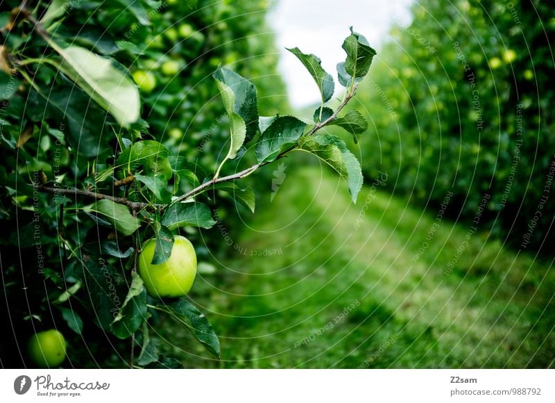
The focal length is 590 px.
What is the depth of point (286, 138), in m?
0.694
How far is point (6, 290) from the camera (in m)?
0.765
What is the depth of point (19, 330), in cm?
79.9
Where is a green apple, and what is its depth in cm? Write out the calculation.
Position in the image: (169, 269)
Edges: (144, 287), (194, 250)
Size in the image = sqrt((194 - 144)**2 + (287 - 250)**2) = 62 px
Physical size ~ 7.1 cm
Distance from the camera = focal length * physical size / size in the image = 590 * 7.1 / 62 = 67.6 cm
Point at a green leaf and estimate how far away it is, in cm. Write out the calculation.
Position in the image: (238, 107)
Edges: (232, 71), (236, 154)
Size in the image = sqrt((236 - 232)**2 + (154 - 71)**2) = 83 px
Physical size ~ 10.0 cm
Distance from the camera = focal length * physical size / size in the image = 590 * 10.0 / 83 = 71.1 cm
